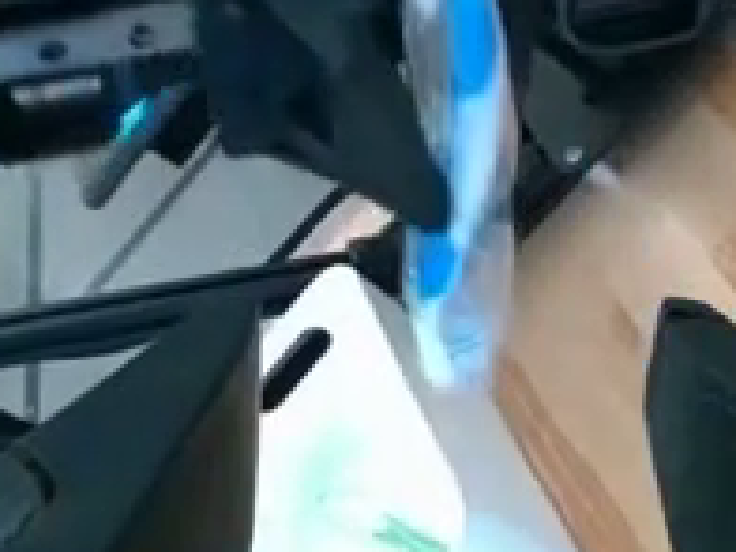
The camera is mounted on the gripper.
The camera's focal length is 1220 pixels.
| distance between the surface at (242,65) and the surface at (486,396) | 34.6 cm. |
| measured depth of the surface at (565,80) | 61.1 cm. |
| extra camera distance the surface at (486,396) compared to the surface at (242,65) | 32.0 cm. |
